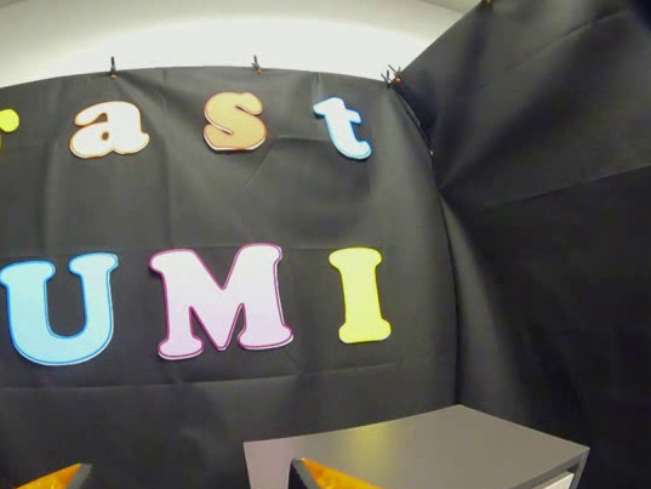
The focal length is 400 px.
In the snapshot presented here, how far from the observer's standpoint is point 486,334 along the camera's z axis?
115.0 centimetres

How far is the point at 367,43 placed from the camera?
1538mm

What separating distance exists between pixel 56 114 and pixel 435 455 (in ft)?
4.382

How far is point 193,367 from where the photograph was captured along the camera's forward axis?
0.912 m

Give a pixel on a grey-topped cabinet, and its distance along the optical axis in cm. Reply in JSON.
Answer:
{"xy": [413, 464], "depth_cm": 40.6}

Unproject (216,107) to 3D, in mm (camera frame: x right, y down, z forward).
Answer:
(-309, -513, 1175)

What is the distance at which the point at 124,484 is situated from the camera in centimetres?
72.5

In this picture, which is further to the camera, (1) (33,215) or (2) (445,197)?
(2) (445,197)

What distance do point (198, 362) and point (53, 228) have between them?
1.851 ft

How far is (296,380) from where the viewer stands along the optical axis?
1.015 metres

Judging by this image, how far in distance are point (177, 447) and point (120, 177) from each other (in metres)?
0.855

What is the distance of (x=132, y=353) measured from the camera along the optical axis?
0.856m

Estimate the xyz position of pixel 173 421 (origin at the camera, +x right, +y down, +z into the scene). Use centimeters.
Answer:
(-35.8, 50.6, 84.1)

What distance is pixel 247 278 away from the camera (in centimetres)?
105.5

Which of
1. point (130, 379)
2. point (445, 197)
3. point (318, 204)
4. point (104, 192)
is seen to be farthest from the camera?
point (445, 197)

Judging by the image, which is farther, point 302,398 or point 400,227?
point 400,227

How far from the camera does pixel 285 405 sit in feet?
3.205

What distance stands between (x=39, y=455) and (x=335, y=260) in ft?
3.401
